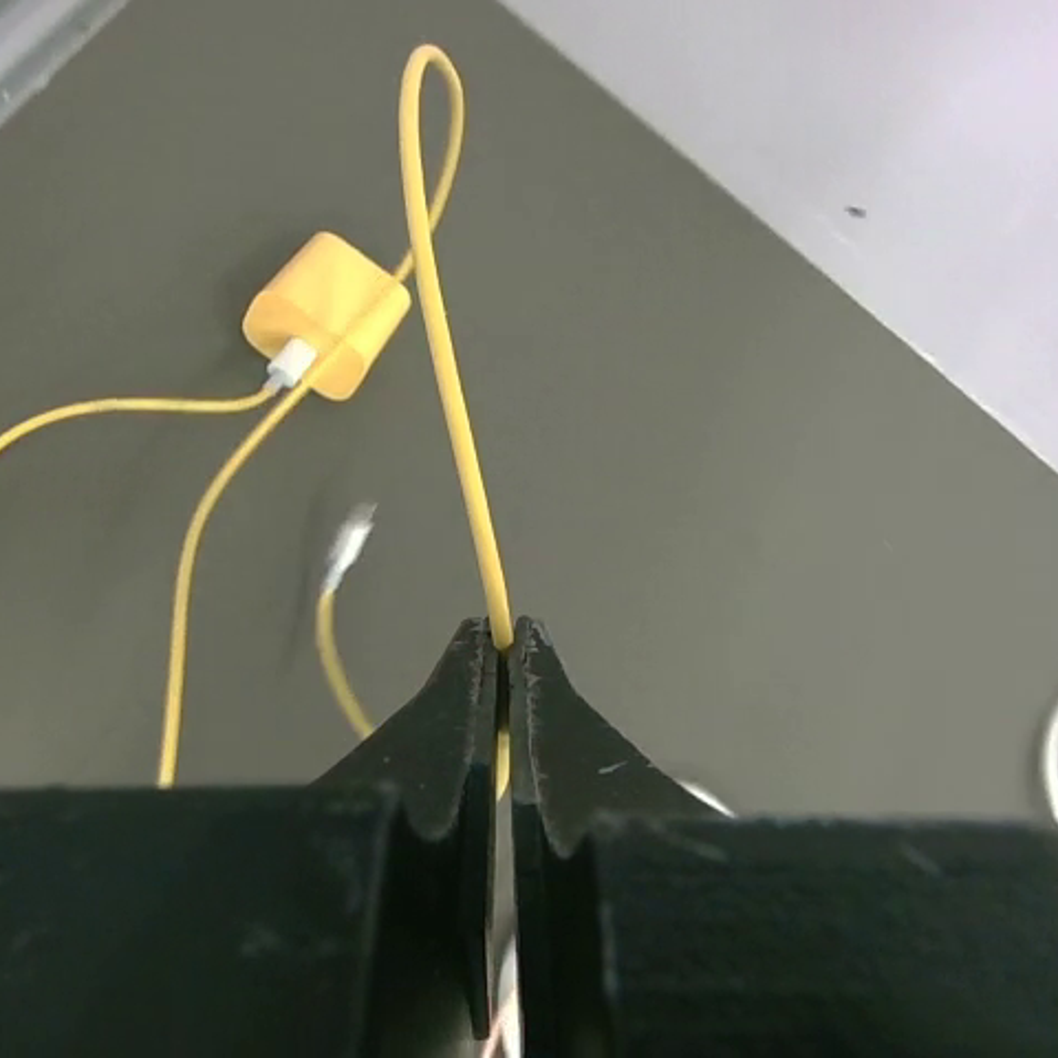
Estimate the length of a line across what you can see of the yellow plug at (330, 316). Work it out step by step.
Actual size ≈ 4.1 cm
Edges: (276, 278), (379, 350)
Apparent size = √((379 − 276)² + (350 − 278)²) = 126 px
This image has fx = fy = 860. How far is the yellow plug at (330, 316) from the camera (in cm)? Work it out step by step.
Depth = focal length × actual size ÷ apparent size = 860 × 4.1 ÷ 126 = 28.0 cm
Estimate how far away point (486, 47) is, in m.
0.380
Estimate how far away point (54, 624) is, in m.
0.266
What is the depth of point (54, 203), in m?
0.292
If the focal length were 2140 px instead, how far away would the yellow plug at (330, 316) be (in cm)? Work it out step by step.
Depth = focal length × actual size ÷ apparent size = 2140 × 4.1 ÷ 126 = 69.6 cm
